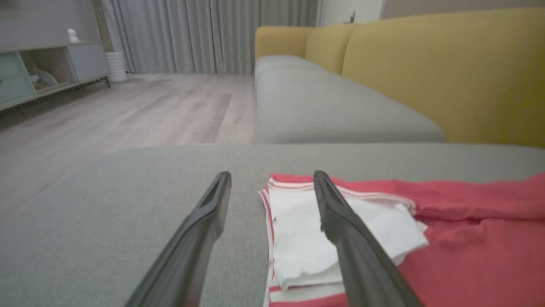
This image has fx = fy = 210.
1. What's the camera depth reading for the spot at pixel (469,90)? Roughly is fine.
around 2 feet
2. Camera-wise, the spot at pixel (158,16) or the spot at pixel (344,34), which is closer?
the spot at pixel (344,34)
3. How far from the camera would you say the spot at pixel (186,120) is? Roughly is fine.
around 5 feet
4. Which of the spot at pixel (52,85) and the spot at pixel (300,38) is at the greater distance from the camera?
the spot at pixel (300,38)
